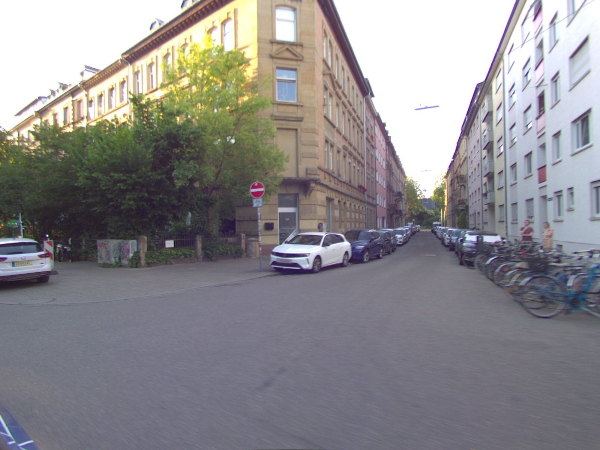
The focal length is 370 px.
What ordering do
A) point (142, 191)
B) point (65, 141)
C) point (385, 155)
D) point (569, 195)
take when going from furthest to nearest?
point (385, 155)
point (65, 141)
point (569, 195)
point (142, 191)

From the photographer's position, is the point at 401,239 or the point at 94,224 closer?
the point at 94,224

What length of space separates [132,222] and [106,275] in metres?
2.63

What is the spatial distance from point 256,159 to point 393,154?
56.1 meters

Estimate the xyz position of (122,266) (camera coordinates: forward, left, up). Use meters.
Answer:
(15.36, 7.37, -1.67)

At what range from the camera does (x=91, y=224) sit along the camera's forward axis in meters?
18.5

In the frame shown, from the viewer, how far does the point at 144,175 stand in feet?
45.9

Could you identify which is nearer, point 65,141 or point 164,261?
point 164,261

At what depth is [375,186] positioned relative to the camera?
4659cm

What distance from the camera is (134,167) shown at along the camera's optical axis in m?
14.0

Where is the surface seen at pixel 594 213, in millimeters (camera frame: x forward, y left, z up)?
(14602, -11312, 443)

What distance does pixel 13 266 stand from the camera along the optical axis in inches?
427

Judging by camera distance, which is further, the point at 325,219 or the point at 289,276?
the point at 325,219

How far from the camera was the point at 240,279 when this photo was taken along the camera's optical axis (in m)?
12.3

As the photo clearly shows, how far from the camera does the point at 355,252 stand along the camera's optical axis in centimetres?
1733

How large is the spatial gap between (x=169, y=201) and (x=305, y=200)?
324 inches

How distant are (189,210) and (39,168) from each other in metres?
9.35

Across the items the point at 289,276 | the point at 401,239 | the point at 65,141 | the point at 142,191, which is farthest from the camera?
the point at 401,239

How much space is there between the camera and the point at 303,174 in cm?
2118

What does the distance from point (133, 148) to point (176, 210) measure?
3.47 metres

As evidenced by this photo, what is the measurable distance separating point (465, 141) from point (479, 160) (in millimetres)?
17329

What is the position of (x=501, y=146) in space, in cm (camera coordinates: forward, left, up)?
(3244, -1725, 650)

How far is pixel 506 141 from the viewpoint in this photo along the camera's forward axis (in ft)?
96.8
